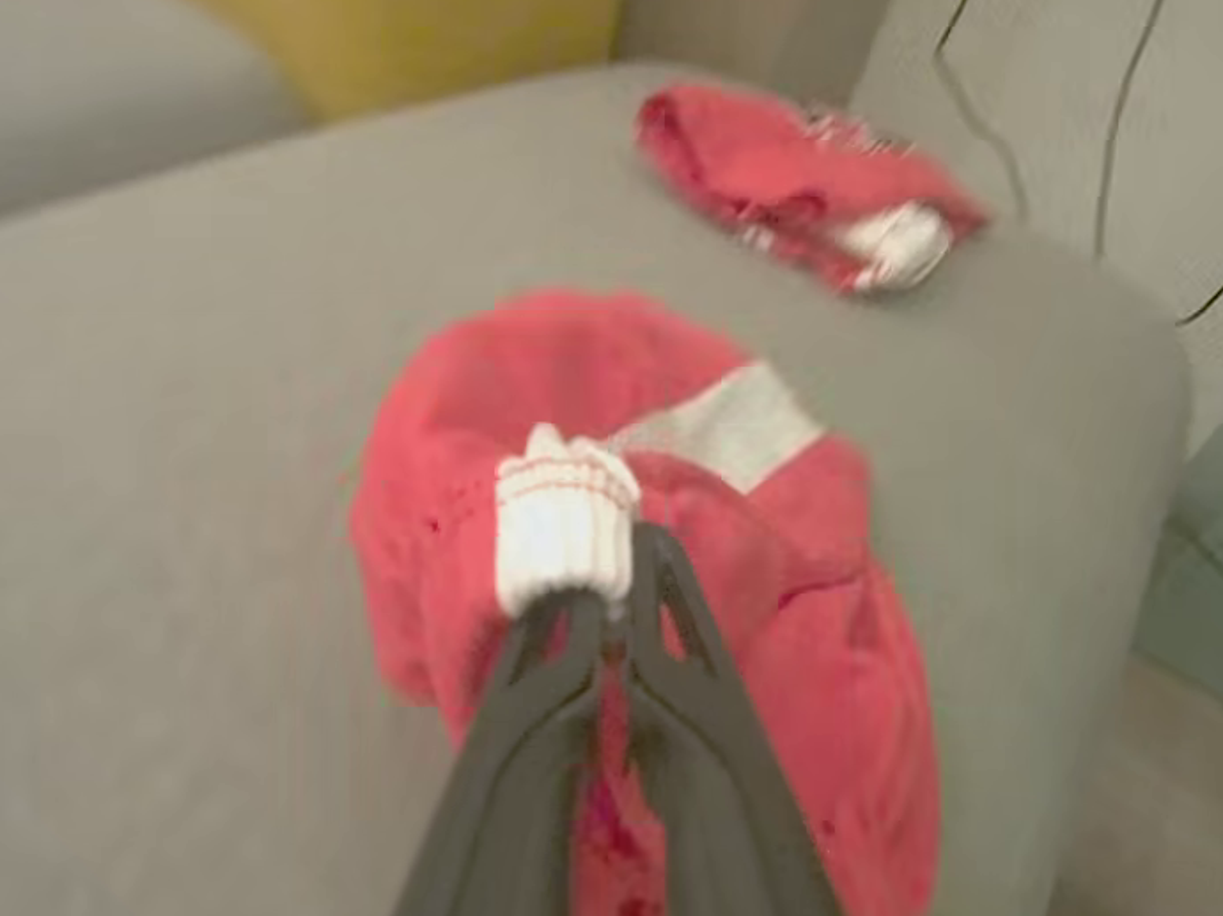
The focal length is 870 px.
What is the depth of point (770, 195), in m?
0.458
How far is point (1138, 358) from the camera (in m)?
0.514
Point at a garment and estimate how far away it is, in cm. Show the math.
Location: (832, 195)
Opposite edges: (647, 100), (945, 254)
Apparent size = √((945 − 647)² + (254 − 100)²) = 335 px
Actual size ≈ 18.2 cm
Depth = focal length × actual size / apparent size = 870 × 18.2 / 335 = 47.3 cm
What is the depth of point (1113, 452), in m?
0.437
